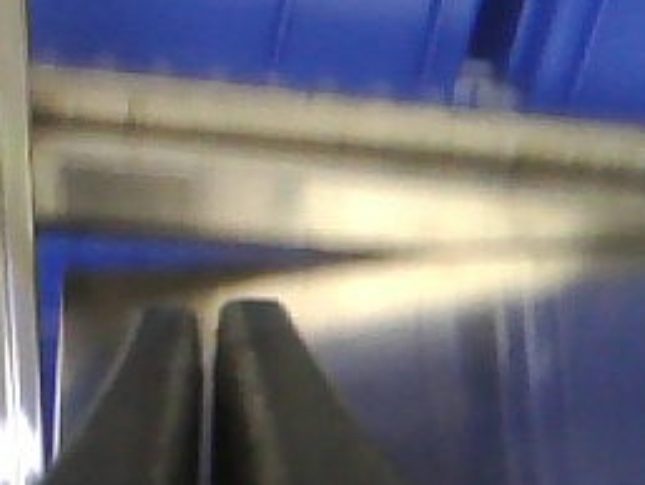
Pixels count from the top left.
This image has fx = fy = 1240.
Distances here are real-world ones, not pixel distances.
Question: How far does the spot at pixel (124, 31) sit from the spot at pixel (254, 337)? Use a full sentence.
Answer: Going straight from the spot at pixel (254, 337) to the spot at pixel (124, 31) covers 657 mm.

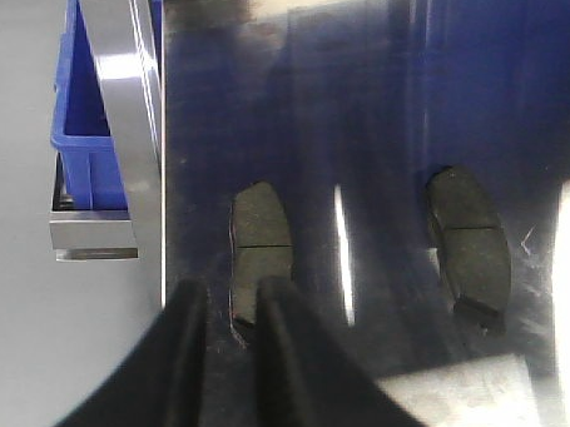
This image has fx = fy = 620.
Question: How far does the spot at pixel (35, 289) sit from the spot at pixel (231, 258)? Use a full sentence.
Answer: Going straight from the spot at pixel (231, 258) to the spot at pixel (35, 289) covers 960 mm.

